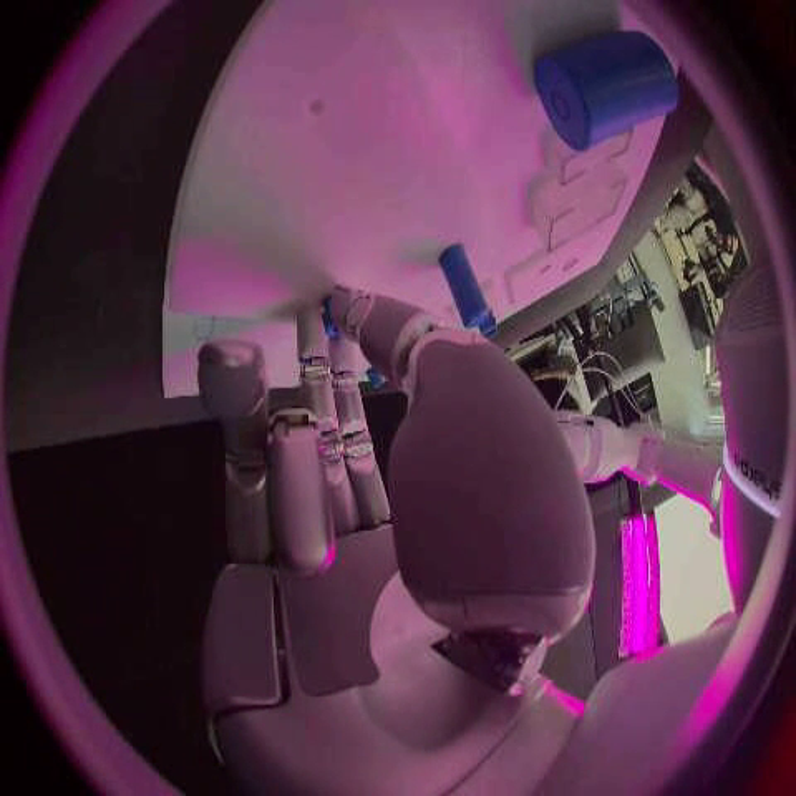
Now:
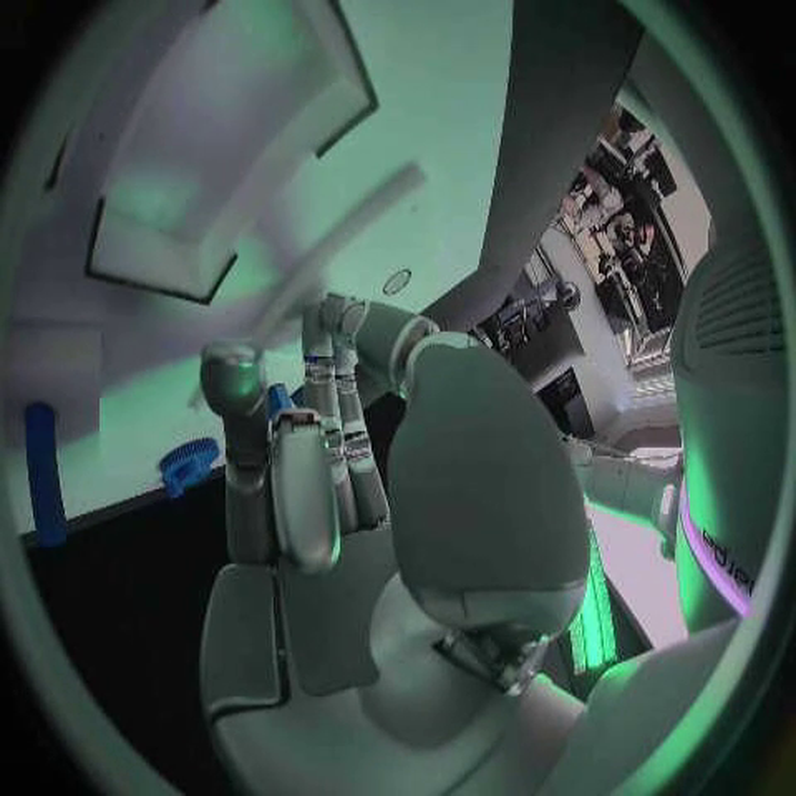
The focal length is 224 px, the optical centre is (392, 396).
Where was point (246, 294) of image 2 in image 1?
[526, 253]
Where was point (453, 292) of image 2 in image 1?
[577, 278]
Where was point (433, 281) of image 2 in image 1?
[575, 269]
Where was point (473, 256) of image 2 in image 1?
[597, 256]
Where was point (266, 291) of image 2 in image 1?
[532, 255]
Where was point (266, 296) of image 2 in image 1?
[529, 257]
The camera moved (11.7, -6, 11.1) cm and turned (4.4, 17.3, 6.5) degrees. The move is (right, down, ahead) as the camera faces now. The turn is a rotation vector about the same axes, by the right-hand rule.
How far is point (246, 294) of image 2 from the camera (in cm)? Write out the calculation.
Same point in image 1: (526, 253)
Lens distortion: too large to triangulate
Estimated depth ≈ 8.3 cm
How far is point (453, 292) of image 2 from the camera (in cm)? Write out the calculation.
Same point in image 1: (577, 278)
Lens distortion: too large to triangulate
Estimated depth ≈ 25.3 cm
